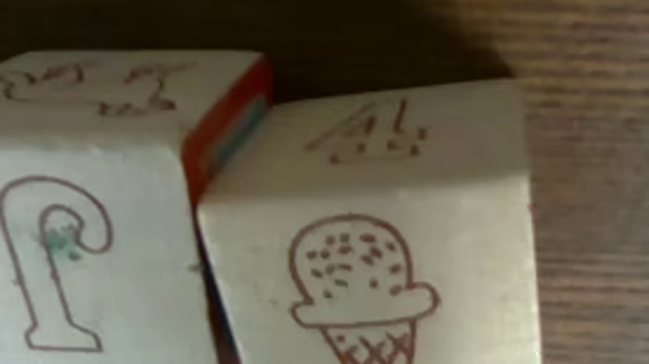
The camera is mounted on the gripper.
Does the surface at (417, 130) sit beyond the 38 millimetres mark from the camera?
yep
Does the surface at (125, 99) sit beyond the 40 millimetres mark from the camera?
yep
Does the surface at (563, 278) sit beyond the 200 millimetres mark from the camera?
nope
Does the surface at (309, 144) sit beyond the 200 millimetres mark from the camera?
nope
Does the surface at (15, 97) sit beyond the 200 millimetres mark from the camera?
nope
